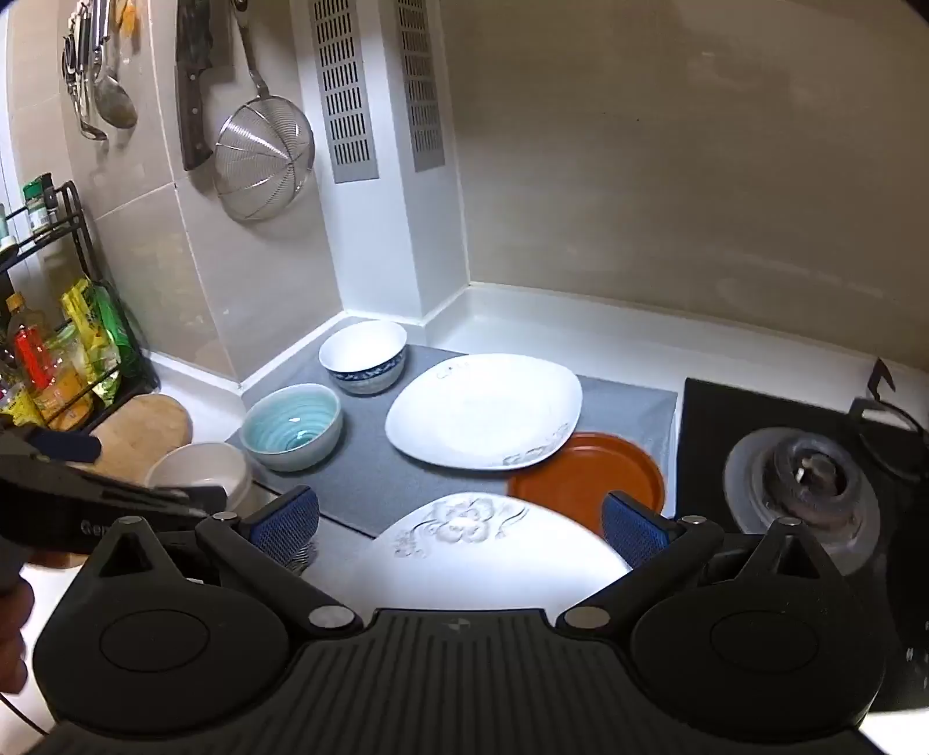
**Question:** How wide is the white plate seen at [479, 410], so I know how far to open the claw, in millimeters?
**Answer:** About 210 mm, judging by the image.

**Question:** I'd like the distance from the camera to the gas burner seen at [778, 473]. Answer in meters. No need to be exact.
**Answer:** Maybe 0.33 m.

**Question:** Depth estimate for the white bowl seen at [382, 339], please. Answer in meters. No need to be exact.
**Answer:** Estimated at 0.59 m.

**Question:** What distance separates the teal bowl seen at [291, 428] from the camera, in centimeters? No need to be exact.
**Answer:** Around 51 cm.

